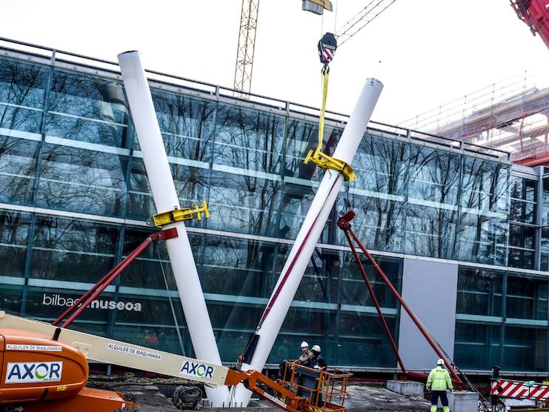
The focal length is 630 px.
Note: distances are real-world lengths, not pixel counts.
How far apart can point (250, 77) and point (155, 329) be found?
38.9 metres

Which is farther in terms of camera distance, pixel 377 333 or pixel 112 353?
pixel 377 333

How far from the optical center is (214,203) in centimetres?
2109

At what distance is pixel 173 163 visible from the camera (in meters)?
21.0

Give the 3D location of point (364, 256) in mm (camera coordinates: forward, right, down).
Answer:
(22583, 3266, 1819)

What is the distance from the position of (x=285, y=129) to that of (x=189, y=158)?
3.55 metres

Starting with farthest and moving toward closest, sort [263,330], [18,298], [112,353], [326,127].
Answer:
[326,127]
[18,298]
[263,330]
[112,353]

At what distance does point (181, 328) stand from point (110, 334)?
7.08ft

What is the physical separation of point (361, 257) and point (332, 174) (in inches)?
259

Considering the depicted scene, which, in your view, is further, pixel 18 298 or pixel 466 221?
pixel 466 221

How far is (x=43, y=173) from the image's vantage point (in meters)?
19.8

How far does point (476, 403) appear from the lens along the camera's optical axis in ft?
53.9

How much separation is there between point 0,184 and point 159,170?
615cm

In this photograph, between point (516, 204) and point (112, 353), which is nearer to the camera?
point (112, 353)

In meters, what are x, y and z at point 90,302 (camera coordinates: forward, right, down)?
(17.20, -4.79, 2.57)

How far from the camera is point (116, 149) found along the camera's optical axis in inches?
815

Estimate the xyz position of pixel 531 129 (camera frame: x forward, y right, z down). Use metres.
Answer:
(36.06, 15.27, -4.63)

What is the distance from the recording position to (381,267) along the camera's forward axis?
2257 centimetres

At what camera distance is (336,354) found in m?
21.6

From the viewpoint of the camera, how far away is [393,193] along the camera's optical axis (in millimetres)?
23337

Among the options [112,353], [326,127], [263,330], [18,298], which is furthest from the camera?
[326,127]

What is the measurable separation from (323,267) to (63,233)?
832cm

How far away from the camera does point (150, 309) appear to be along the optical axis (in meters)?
20.2
